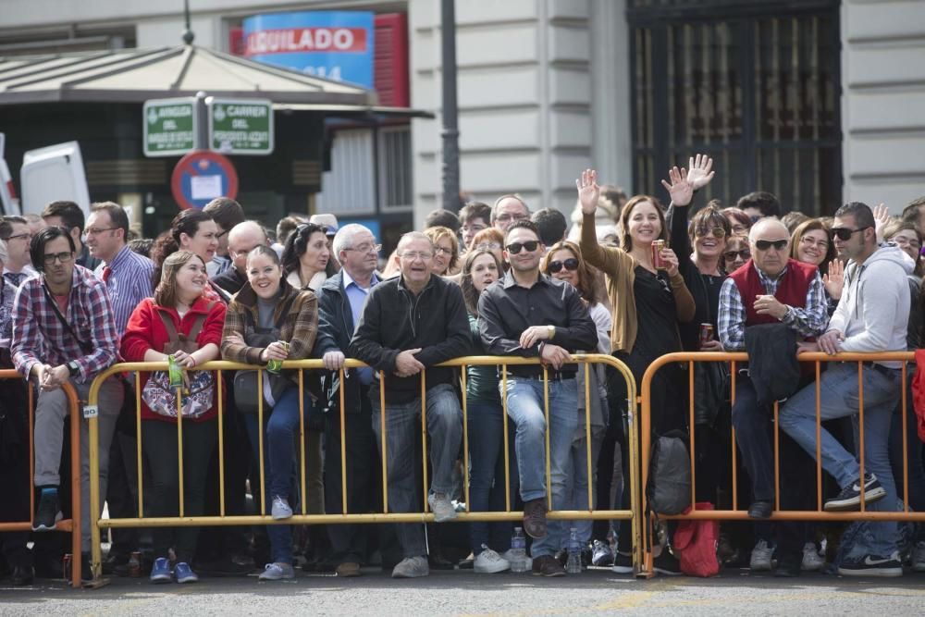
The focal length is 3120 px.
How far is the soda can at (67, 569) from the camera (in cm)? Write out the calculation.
Opposite edges: (67, 553), (67, 582)
Physical size ≈ 15.9 cm
Size in pixels = 582 - 553 = 29 px
Distance from the camera = focal length * physical size / size in pixels = 3120 * 15.9 / 29 = 1710.6 cm
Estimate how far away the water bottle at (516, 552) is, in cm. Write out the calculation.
Opposite edges: (515, 526), (521, 572)
Physical size ≈ 25.5 cm
Size in pixels = sqrt((521 - 515)^2 + (572 - 526)^2) = 46 px
Distance from the camera = focal length * physical size / size in pixels = 3120 * 25.5 / 46 = 1729.6 cm
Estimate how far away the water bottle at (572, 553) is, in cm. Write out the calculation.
Opposite edges: (573, 527), (573, 574)
Physical size ≈ 25.5 cm
Size in pixels = 574 - 527 = 47 px
Distance from the camera = focal length * physical size / size in pixels = 3120 * 25.5 / 47 = 1692.8 cm
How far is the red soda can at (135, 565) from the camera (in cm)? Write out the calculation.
Opposite edges: (135, 551), (135, 577)
Physical size ≈ 14.9 cm
Size in pixels = 577 - 551 = 26 px
Distance from the camera = focal length * physical size / size in pixels = 3120 * 14.9 / 26 = 1788.0 cm
